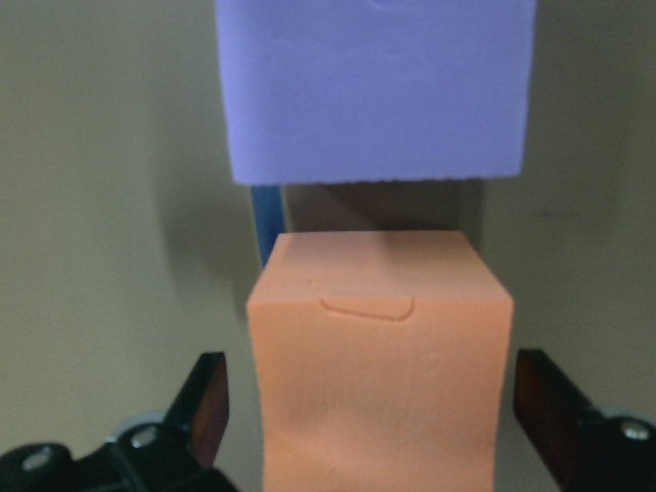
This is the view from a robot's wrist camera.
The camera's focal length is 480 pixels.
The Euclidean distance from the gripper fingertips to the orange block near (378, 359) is 5 centimeters.
